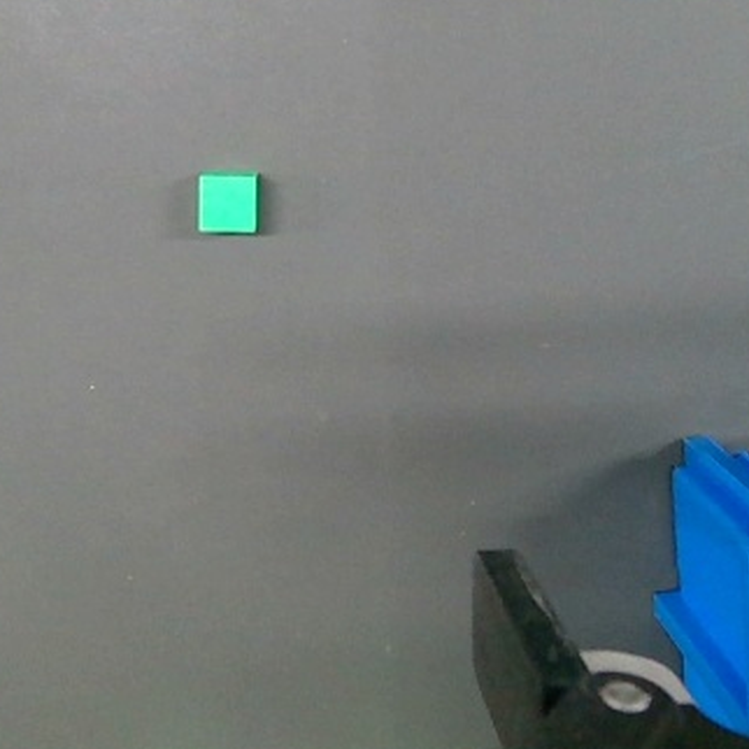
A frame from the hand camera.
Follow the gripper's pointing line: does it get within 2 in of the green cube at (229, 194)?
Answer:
no
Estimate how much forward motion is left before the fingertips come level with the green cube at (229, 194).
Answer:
40.7 cm
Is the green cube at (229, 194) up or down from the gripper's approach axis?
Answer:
up
